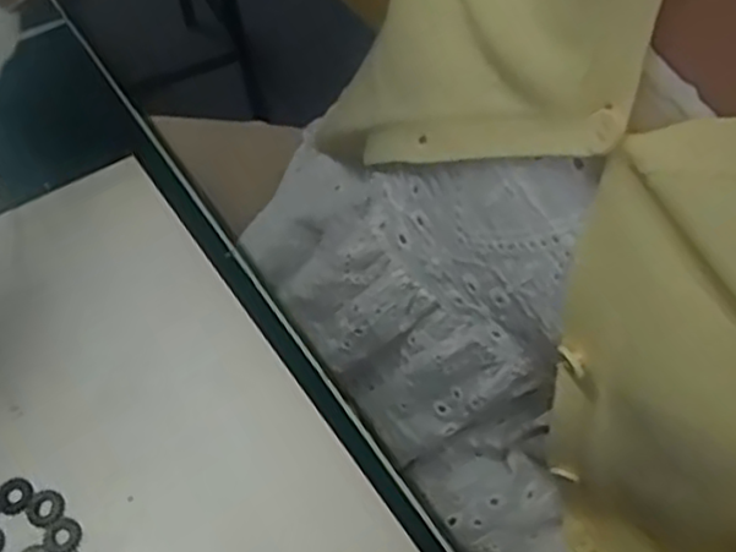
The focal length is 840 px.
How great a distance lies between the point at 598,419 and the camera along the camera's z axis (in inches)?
11.47

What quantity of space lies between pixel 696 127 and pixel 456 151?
83 mm

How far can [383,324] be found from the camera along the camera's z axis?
372 millimetres

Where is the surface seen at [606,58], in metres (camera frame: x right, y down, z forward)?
(0.066, -0.060, 0.235)

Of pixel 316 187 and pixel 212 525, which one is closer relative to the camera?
pixel 212 525

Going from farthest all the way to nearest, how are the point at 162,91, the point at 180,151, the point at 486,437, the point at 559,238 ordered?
the point at 162,91
the point at 180,151
the point at 486,437
the point at 559,238

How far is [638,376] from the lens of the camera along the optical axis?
26.7cm

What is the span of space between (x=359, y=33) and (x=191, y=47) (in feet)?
1.086

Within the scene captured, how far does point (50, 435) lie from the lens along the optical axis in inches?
9.88

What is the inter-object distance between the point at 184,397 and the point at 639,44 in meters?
0.167

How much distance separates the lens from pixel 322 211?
444mm

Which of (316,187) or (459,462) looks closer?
(459,462)

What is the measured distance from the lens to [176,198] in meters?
0.311

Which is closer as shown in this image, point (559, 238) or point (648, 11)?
point (648, 11)

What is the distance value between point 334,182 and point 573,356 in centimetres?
21.0

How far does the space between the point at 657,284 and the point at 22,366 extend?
0.198 meters

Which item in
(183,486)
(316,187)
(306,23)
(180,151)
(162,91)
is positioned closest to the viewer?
(183,486)

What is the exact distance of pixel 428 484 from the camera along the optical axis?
421mm

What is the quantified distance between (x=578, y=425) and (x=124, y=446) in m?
0.157

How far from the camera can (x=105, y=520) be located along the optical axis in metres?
0.236

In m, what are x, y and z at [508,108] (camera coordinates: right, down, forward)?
(0.044, -0.052, 0.263)

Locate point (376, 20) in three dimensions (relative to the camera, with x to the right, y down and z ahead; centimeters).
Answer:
(1.6, -50.3, 164.6)

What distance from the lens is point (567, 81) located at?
0.246m
